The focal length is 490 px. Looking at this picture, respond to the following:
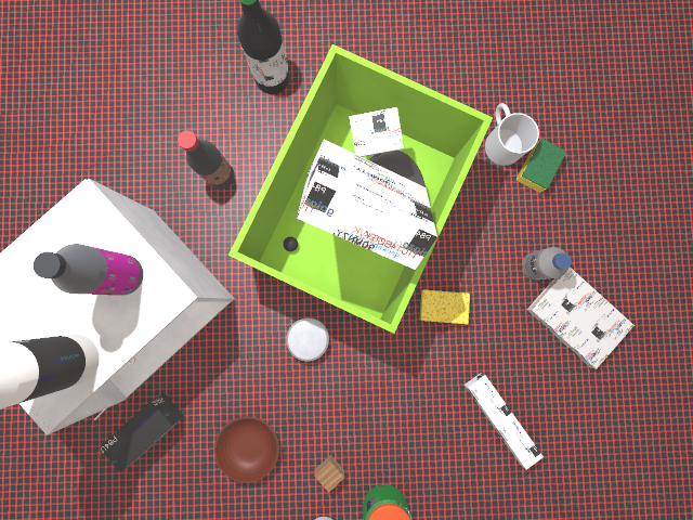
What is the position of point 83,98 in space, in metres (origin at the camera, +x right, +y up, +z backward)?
(-0.561, 0.346, -1.055)

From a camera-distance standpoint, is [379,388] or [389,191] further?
[379,388]

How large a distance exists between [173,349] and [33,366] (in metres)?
0.421

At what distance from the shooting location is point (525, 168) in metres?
1.016

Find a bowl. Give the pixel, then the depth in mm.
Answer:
[246,450], 993 mm

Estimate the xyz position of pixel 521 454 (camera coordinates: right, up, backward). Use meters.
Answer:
(0.343, -0.382, -0.970)

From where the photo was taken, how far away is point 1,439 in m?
0.992

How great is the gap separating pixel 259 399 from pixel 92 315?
385mm

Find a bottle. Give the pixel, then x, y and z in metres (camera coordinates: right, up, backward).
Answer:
(90, 270), at (-0.315, -0.013, -0.607)

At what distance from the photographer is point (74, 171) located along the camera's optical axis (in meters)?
1.041

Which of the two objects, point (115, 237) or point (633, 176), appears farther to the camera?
point (633, 176)

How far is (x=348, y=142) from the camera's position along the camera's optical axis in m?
1.052

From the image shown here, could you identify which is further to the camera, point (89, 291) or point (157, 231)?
point (157, 231)

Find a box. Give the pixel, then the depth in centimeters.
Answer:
(367, 206), 69.7 centimeters

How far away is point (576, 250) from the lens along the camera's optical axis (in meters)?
1.041

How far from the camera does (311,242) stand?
3.386ft

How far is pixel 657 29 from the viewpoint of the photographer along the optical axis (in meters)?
1.086

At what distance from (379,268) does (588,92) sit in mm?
595

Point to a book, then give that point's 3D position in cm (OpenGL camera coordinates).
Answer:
(580,317), at (47.5, -11.7, -100.2)

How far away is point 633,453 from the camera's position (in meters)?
1.007

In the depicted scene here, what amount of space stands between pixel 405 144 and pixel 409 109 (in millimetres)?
132
